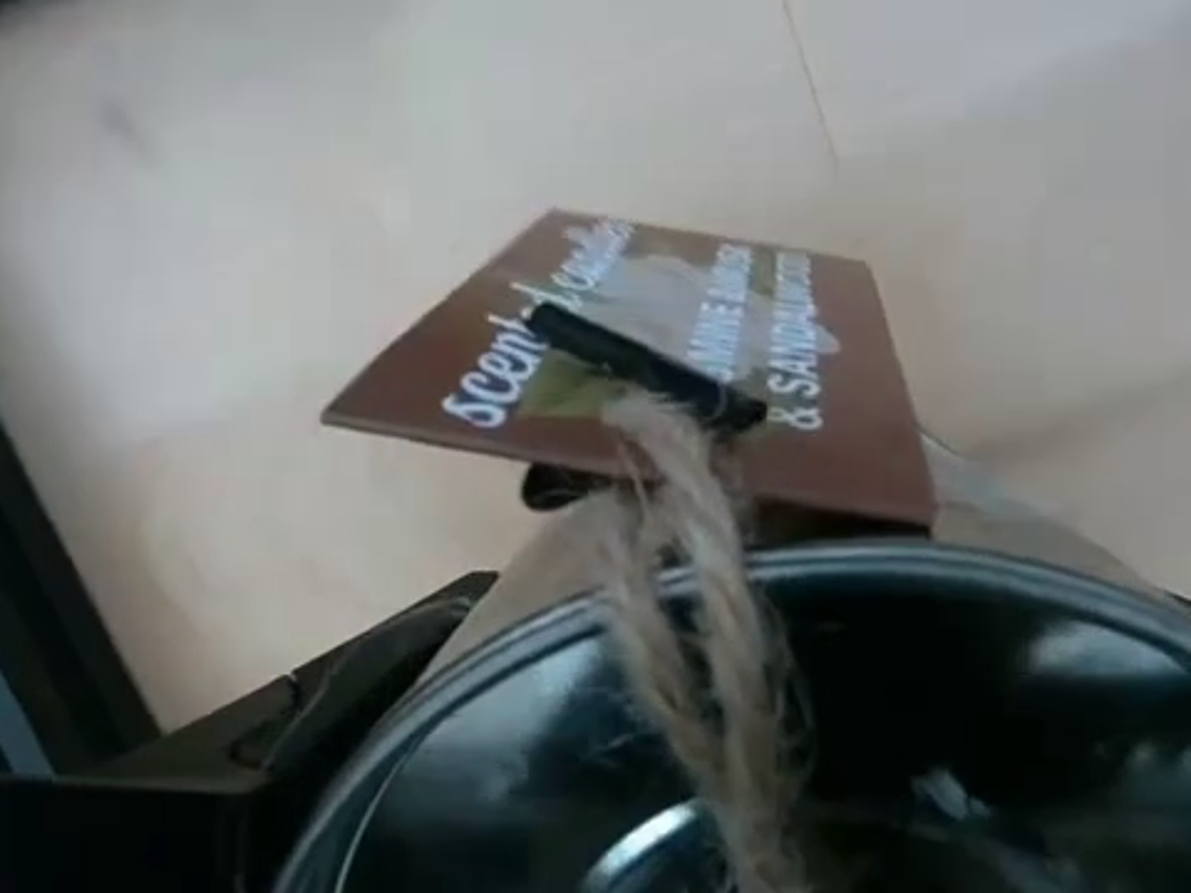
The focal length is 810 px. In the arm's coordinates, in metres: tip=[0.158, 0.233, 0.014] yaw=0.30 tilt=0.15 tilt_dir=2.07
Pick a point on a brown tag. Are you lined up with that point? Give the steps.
Brown tag: at (663, 284)
Where the gripper would land: (767, 595)
Error right in the image ≈ -0.013 m
Error up in the image ≈ 0.042 m
Image right, in the arm's axes = (cos(yaw), sin(yaw)) = (cos(0.30), sin(0.30)) = (0.955, 0.296)
Image up, in the arm's axes = (-sin(yaw), cos(yaw)) = (-0.296, 0.955)
Move = error right × image right + error up × image up = -0.013 × (0.955, 0.296) + 0.042 × (-0.296, 0.955) = (-0.025, 0.036) m
Goal = tip + move = (0.158, 0.233) + (-0.025, 0.036) = (0.133, 0.269) m
Length of the move = √((-0.025)² + 0.036²) = 0.044 m
Lined up (within 0.02 m)? 0.044 ≥ 0.02, so no
